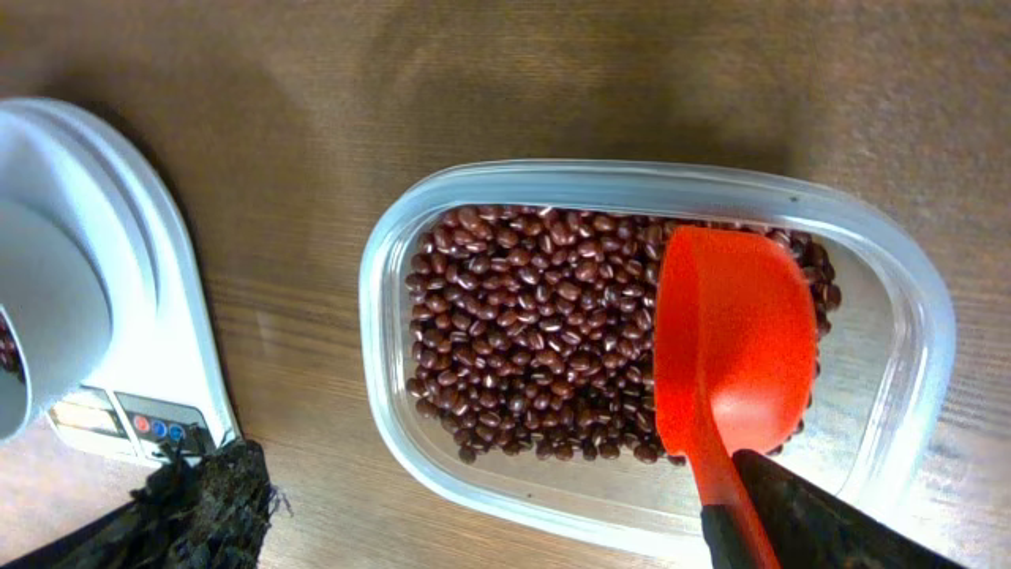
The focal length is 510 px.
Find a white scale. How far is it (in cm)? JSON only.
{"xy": [149, 402], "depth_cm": 29.8}
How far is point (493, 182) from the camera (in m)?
0.140
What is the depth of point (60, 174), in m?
0.234
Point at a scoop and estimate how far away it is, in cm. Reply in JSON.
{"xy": [735, 337], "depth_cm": 11.2}
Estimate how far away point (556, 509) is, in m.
0.172
